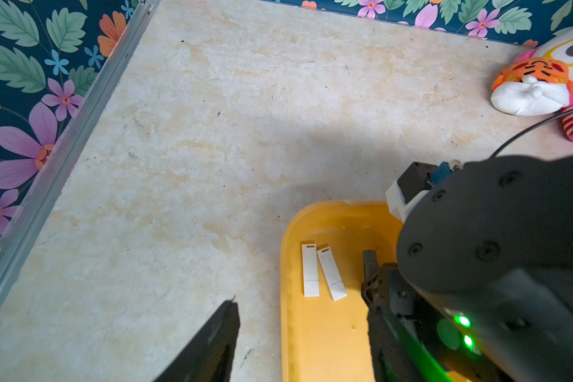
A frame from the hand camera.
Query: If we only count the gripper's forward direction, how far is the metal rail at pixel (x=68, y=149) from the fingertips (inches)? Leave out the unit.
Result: 9.7
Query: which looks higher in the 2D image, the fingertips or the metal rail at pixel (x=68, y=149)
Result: the metal rail at pixel (x=68, y=149)
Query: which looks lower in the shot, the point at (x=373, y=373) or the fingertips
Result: the point at (x=373, y=373)
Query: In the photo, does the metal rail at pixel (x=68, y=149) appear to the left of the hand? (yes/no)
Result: yes
